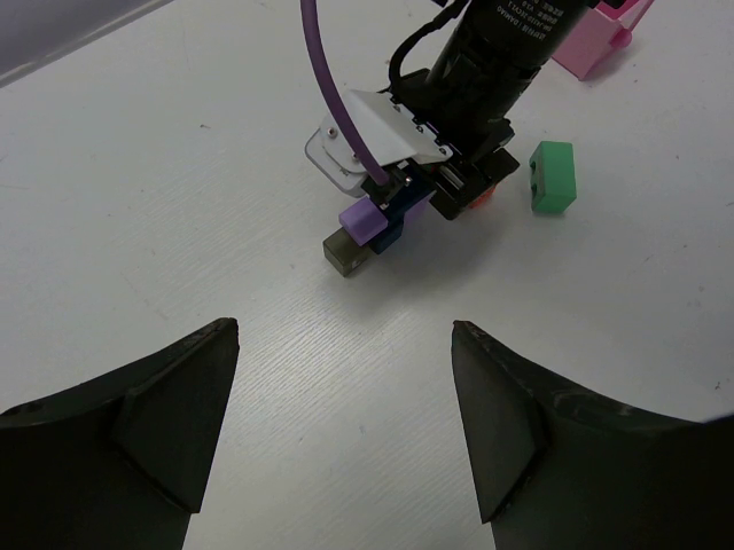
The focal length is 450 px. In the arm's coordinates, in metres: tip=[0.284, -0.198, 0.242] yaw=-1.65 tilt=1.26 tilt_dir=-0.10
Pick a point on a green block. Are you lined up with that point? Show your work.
Green block: at (552, 175)
Going straight down, the gripper lands at: (339, 404)
Offset right in the picture ≈ 0.188 m
Offset up in the picture ≈ 0.197 m
Picture right, in the arm's axes = (cos(yaw), sin(yaw)) = (cos(-1.65), sin(-1.65)) = (-0.079, -0.997)
Picture up, in the arm's axes = (-sin(yaw), cos(yaw)) = (0.997, -0.079)
Move = offset right × picture right + offset up × picture up = 0.188 × (-0.079, -0.997) + 0.197 × (0.997, -0.079) = (0.182, -0.203) m
Target = tip + move = (0.284, -0.198) + (0.182, -0.203) = (0.466, -0.401) m
Distance to move = √(0.182² + (-0.203)²) = 0.273 m
Lined up (within 0.02 m)? 0.273 ≥ 0.02, so no
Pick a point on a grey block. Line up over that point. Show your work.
Grey block: at (349, 254)
Going straight down, the gripper lands at: (339, 404)
Offset right in the picture ≈ 0.005 m
Offset up in the picture ≈ 0.119 m
Picture right, in the arm's axes = (cos(yaw), sin(yaw)) = (cos(-1.65), sin(-1.65)) = (-0.079, -0.997)
Picture up, in the arm's axes = (-sin(yaw), cos(yaw)) = (0.997, -0.079)
Move = offset right × picture right + offset up × picture up = 0.005 × (-0.079, -0.997) + 0.119 × (0.997, -0.079) = (0.118, -0.014) m
Target = tip + move = (0.284, -0.198) + (0.118, -0.014) = (0.402, -0.212) m
Distance to move = √(0.118² + (-0.014)²) = 0.119 m
Lined up before the move (within 0.02 m)? 0.119 ≥ 0.02, so no
